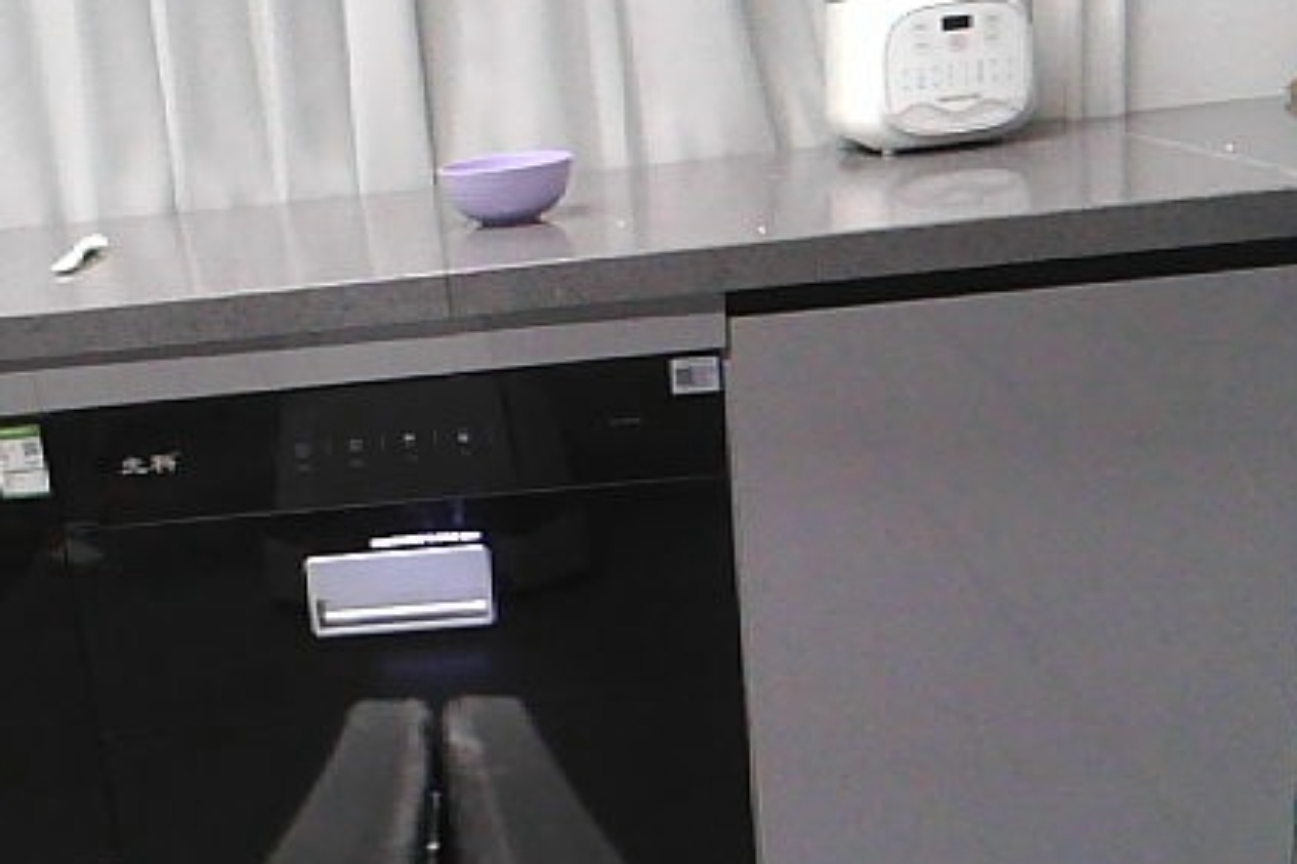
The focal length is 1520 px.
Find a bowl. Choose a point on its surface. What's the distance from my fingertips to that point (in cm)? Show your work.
Where the fingertips would meet: at (437, 812), depth ≈ 12.0 cm
Bowl: at (499, 189), depth ≈ 142.7 cm
Forward = object depth - fingertip depth = 142.7 - 12.0 = 130.7 cm
Right of the fingertips ≈ 5.9 cm
Down from the fingertips ≈ -25.7 cm
Total distance = sqrt(forward^2 + right^2 + down^2) = sqrt(130.7^2 + 5.9^2 + (-25.7)^2) = 133.3 cm
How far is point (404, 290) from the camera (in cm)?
125.3
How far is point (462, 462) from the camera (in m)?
1.306
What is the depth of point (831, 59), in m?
1.693
